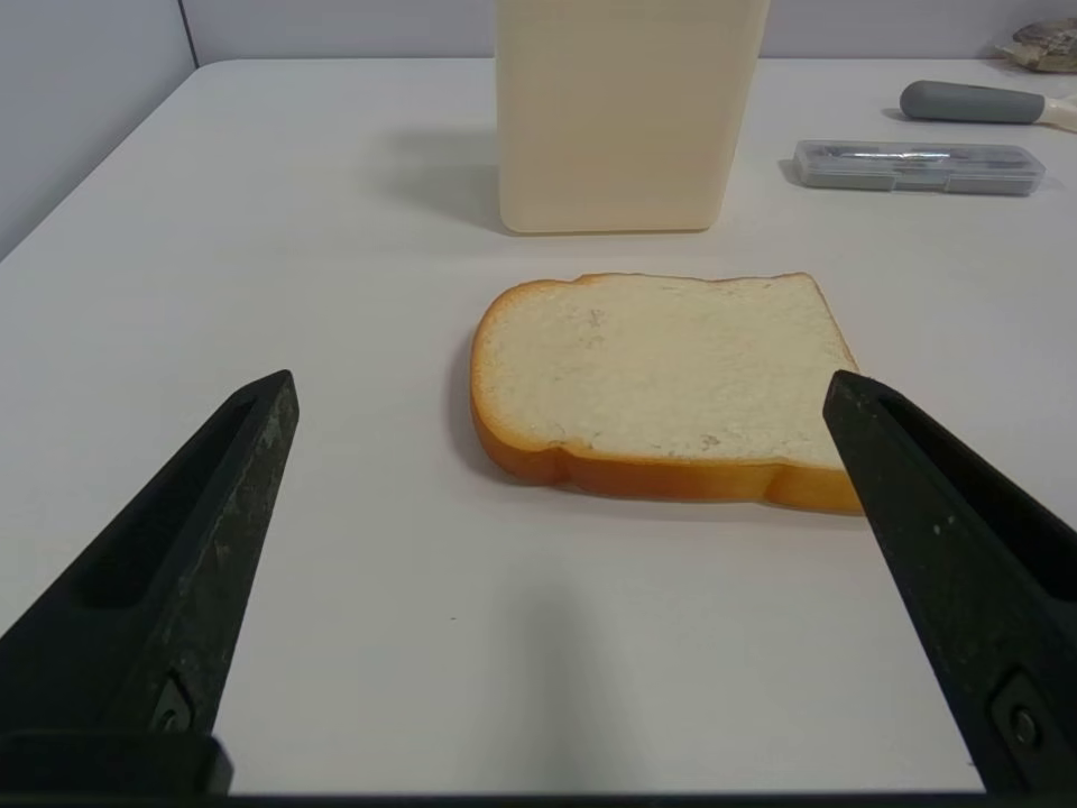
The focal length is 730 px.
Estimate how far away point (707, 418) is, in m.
0.229
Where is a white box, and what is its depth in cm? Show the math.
Pixel: (619, 112)
Endpoints: (497, 117), (743, 117)
Apparent size = 743 - 497 = 246 px
Real size ≈ 10.8 cm
Distance from the camera = focal length · real size / apparent size = 730 · 10.8 / 246 = 32.0 cm
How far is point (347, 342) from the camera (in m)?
0.293
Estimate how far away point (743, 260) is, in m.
0.340
